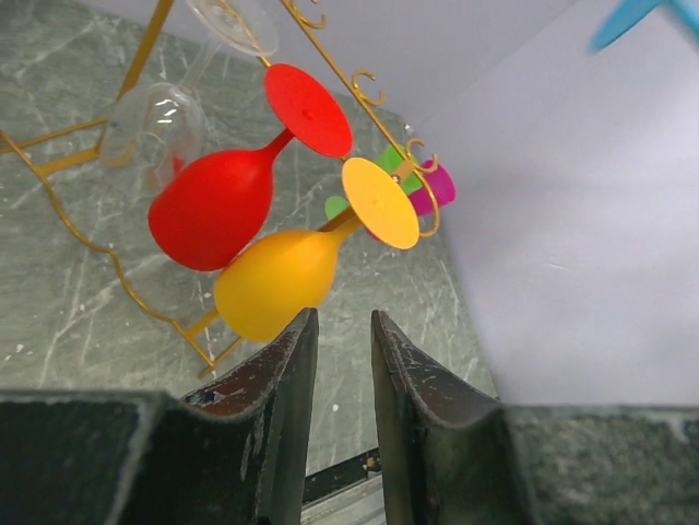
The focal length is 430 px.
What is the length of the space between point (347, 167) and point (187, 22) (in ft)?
1.875

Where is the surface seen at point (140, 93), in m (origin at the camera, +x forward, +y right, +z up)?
(0.312, -0.153, 0.127)

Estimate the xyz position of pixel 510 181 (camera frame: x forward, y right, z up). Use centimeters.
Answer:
(91.2, 34.7, 18.1)

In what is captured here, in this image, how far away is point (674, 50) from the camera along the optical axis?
2.289ft

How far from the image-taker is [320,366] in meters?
0.629

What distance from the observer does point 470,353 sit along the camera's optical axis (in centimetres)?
88.3

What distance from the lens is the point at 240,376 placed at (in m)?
0.084

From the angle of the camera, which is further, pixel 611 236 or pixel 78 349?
pixel 611 236

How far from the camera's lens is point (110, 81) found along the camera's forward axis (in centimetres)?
58.6

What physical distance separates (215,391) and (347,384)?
1.952 ft

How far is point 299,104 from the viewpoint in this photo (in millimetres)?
285

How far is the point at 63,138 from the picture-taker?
0.516m

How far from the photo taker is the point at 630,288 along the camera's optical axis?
0.747 m

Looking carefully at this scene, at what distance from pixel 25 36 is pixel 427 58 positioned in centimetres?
68.3

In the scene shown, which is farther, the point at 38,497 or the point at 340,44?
the point at 340,44

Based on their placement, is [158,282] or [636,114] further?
[636,114]

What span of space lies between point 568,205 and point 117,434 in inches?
36.01
